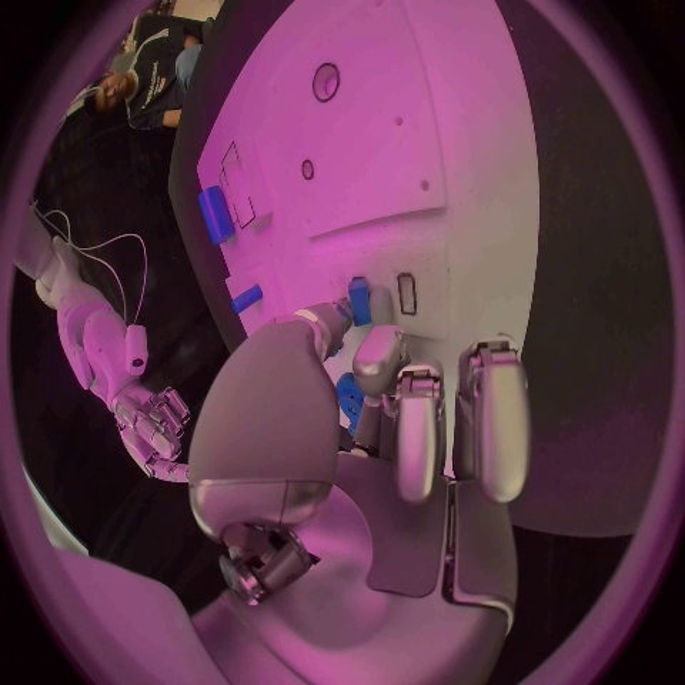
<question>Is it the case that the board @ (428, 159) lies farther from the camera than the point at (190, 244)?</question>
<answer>no</answer>
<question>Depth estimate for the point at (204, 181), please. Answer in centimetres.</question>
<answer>21.5</answer>
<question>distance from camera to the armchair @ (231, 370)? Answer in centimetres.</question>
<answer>not in the image</answer>
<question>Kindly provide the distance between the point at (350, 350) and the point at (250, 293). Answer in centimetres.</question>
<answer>13.6</answer>
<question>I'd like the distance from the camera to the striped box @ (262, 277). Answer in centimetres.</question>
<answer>not in the image</answer>
